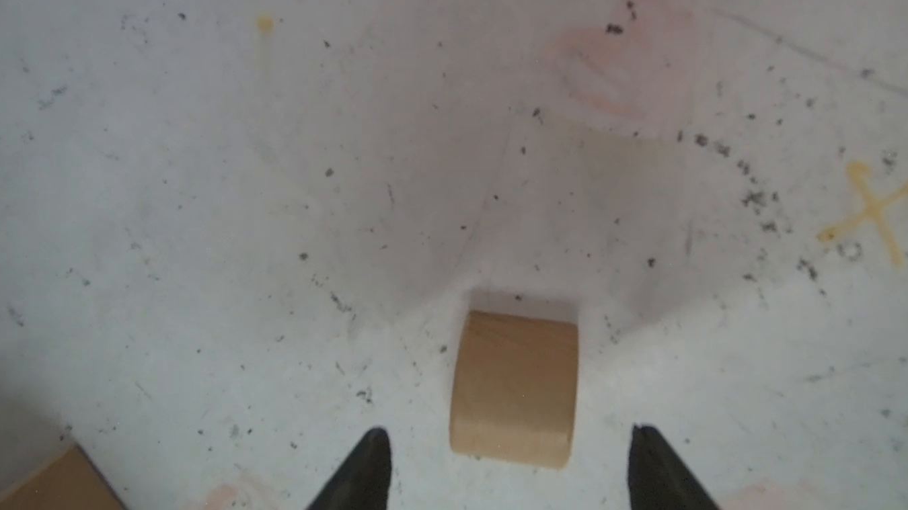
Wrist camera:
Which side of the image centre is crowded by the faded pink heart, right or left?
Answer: right
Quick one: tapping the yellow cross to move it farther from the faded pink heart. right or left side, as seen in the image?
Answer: left
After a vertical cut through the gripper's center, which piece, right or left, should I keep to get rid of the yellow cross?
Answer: left
